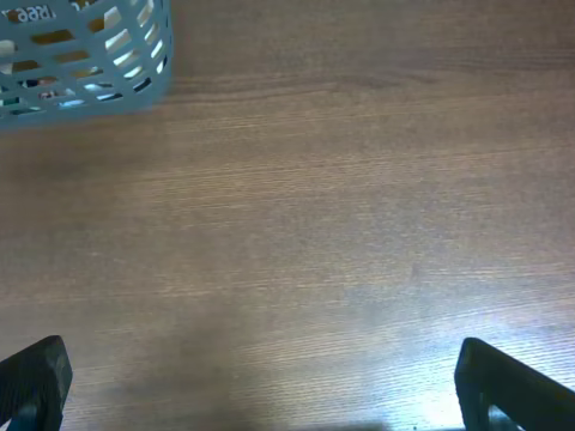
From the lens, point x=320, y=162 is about 363 mm away.
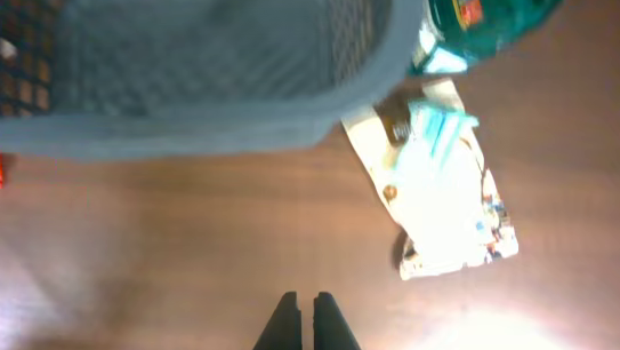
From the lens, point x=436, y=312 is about 447 mm away.
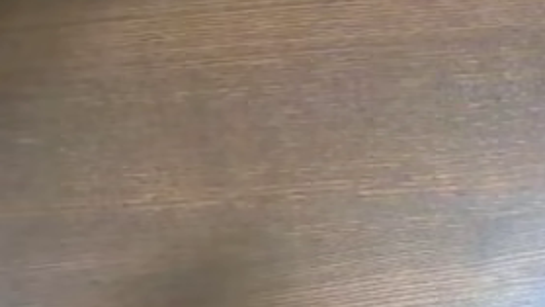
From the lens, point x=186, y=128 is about 351 mm away.
